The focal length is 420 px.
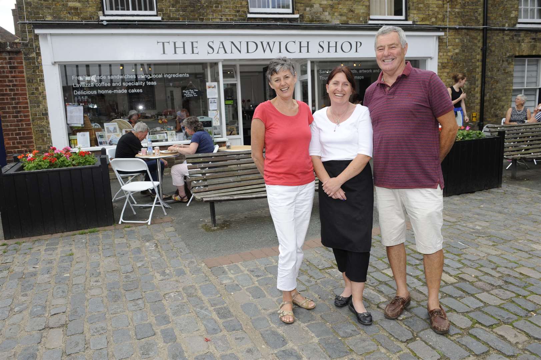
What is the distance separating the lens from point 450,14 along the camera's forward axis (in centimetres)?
1216

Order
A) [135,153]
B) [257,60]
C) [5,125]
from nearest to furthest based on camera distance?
[135,153] → [5,125] → [257,60]

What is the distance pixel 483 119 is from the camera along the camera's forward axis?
42.3 ft

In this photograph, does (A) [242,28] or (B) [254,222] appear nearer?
(B) [254,222]

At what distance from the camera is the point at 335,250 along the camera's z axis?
3436mm

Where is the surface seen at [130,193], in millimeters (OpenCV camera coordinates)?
(-2245, 216, 6773)

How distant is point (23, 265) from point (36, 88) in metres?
5.77

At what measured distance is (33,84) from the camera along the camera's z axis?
29.8ft

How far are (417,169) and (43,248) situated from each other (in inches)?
179

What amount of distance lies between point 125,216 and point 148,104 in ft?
14.5

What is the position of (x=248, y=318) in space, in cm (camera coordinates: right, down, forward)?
(-18, 113, 343)

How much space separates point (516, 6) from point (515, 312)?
12.7 meters

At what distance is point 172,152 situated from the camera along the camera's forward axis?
749 cm

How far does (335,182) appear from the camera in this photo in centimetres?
312

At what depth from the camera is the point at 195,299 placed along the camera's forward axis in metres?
3.76

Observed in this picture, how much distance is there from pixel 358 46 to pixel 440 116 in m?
9.06

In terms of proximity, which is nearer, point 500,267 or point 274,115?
point 274,115

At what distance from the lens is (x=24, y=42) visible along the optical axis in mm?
8867

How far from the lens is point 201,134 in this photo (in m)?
7.37

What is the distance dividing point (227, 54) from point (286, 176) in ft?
25.9

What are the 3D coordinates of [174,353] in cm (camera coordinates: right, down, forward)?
(-68, 123, 298)

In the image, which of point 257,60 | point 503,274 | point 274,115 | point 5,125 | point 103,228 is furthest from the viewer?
point 257,60

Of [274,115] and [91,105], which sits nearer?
[274,115]
